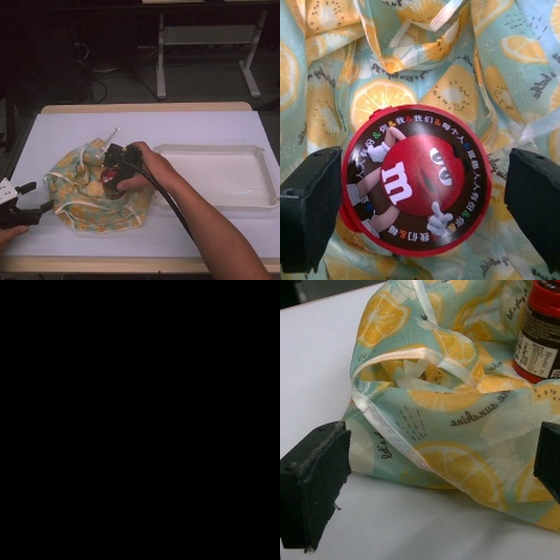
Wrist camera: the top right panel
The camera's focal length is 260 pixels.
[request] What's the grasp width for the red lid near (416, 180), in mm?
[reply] ~57 mm
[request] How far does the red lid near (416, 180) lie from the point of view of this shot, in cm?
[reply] ~10.6 cm
